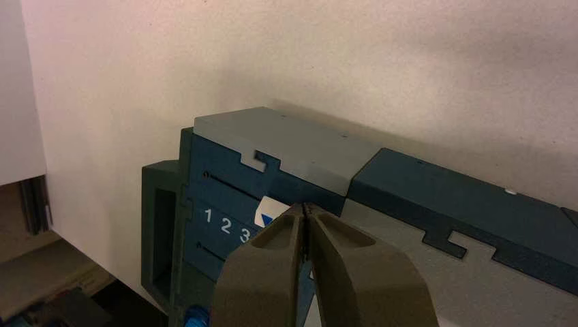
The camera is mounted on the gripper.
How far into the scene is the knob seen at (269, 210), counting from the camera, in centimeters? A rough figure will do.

16 centimetres

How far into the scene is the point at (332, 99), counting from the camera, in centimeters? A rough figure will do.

22 centimetres

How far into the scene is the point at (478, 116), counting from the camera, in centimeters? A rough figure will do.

18 centimetres

